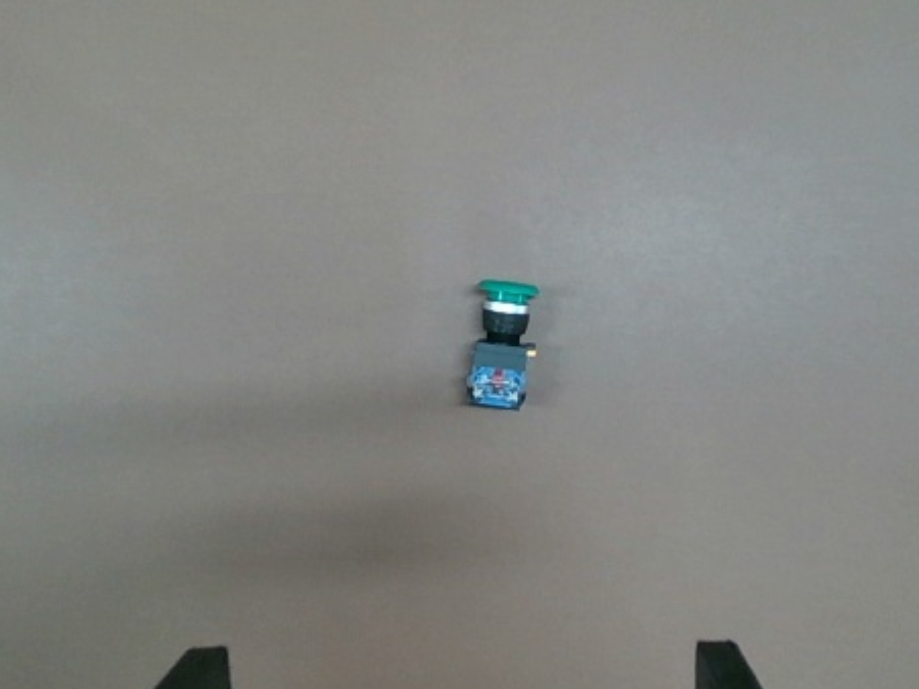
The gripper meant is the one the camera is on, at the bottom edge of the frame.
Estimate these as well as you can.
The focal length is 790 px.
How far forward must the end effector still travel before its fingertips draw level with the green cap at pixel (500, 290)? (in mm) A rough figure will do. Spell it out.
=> Three hundred thirty-one millimetres
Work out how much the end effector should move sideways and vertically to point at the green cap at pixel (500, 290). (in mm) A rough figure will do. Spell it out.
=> Right by four millimetres / up by seventy-one millimetres
